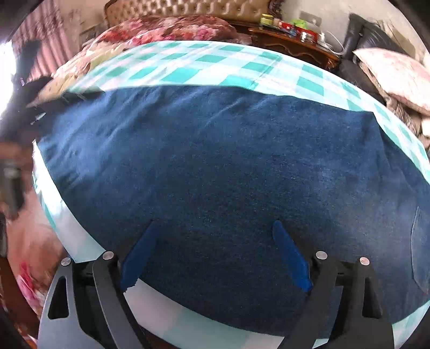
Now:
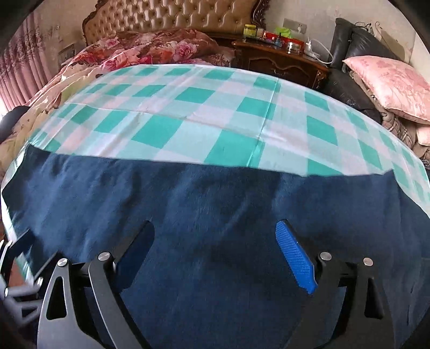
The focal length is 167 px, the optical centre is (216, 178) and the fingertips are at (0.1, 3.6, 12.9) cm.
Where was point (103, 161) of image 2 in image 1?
[137, 89]
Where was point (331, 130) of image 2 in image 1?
[319, 87]
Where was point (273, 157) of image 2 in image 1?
[263, 90]
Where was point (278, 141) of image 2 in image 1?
[269, 83]
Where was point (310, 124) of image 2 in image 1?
[300, 80]
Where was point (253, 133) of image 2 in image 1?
[251, 78]
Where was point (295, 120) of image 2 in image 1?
[288, 77]
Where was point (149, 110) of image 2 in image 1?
[175, 66]
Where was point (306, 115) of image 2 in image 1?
[298, 76]
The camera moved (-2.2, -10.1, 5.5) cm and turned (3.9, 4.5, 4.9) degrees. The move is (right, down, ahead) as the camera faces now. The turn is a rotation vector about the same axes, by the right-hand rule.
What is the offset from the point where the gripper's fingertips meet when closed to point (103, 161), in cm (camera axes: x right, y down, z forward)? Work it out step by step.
Match in image 1: (137, 89)
Lens distortion: too large to triangulate
Depth ~ 16.8 cm
Right of the camera ~ -13.8 cm
Down from the camera ~ -2.1 cm
From the fingertips = (right, down, depth) - fingertips = (-13.8, -2.1, 16.8) - (0.1, 3.6, 12.9) = (-13.9, -5.7, 3.9) cm
Between the fingers? no
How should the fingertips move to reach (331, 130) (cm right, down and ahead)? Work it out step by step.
Match in image 1: (319, 87)
Lens distortion: too large to triangulate
Depth ~ 22.2 cm
Right of the camera ~ 19.2 cm
Down from the camera ~ -8.0 cm
From the fingertips = (right, down, depth) - fingertips = (19.2, -8.0, 22.2) - (0.1, 3.6, 12.9) = (19.1, -11.6, 9.3) cm
Between the fingers? no
